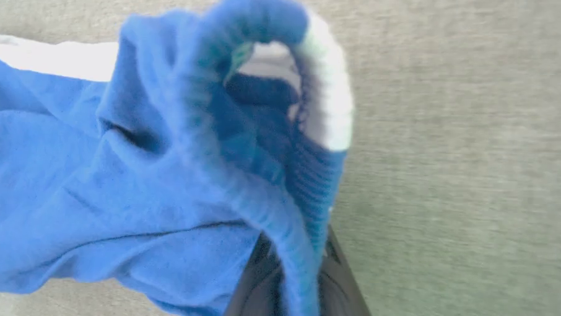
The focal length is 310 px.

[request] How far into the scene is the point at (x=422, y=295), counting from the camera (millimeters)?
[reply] 105
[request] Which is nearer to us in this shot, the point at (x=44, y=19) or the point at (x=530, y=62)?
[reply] point at (x=530, y=62)
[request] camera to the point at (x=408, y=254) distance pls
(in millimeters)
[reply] 110
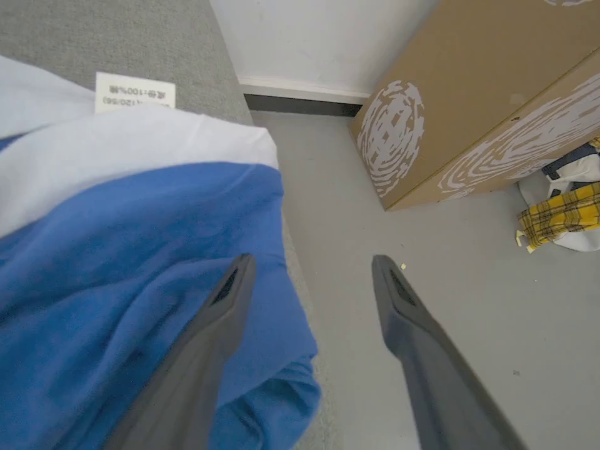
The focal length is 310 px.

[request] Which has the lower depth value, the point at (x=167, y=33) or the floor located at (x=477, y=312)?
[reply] point at (x=167, y=33)
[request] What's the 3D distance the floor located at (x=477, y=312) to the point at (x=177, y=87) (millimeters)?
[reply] 608
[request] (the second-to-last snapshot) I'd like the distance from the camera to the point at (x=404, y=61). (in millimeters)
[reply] 124
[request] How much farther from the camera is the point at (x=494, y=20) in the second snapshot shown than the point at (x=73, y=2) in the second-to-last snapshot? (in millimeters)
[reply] 138
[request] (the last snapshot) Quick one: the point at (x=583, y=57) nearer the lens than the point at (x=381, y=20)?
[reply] yep
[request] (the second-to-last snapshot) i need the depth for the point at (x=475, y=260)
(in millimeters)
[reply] 101
